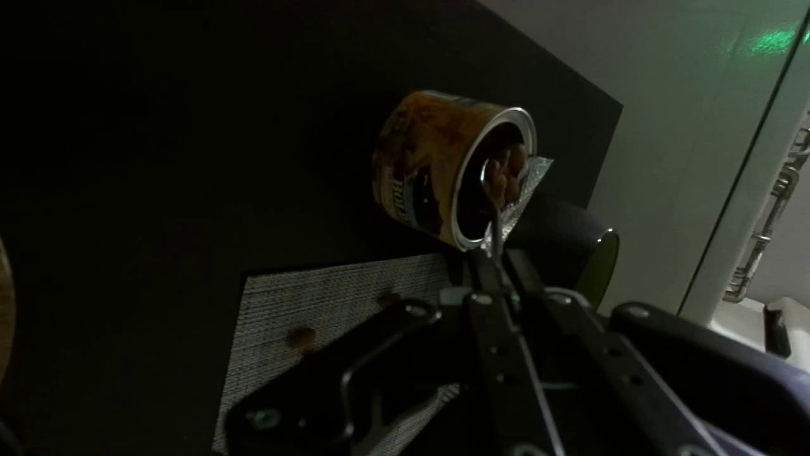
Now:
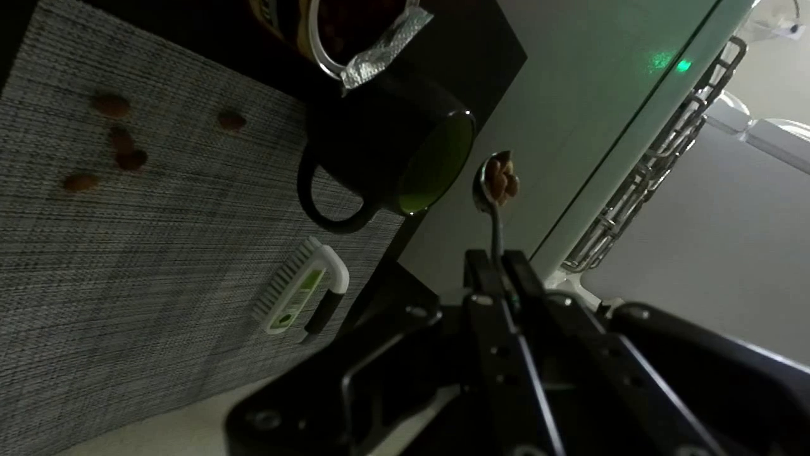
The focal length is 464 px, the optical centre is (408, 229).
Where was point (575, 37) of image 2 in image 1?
[665, 63]
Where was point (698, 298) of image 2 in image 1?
out of view
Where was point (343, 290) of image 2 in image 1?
hidden
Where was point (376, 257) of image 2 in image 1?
hidden
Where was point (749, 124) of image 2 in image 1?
out of view
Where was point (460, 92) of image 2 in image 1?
[569, 170]
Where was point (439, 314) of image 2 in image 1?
on the gripper
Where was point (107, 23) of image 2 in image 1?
[290, 278]
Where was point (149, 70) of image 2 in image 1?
[323, 295]
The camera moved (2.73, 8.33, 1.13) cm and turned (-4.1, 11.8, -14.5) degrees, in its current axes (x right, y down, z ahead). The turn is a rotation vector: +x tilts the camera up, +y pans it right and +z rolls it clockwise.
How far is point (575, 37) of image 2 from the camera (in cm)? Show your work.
Same point in image 1: (665, 63)
Lens distortion: small
With the camera's turn undone = (665, 63) rotated by (4.1, -11.8, 14.5) degrees = (590, 96)
Disparity in y = 96 - 37 = 59 px
Pixels from centre = 96 - 229 = -133 px
Depth = (focal length * move down - pixels from centre * move ahead) / disparity = (464 * 8.33 - (-133) * 1.13) / 59 = (3865.12 - (-150.29)) / 59 = 4015.41 / 59 = 68.1 cm
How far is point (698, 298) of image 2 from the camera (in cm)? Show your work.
Same point in image 1: out of view, so can't triangulate
Depth: about 106.8 cm
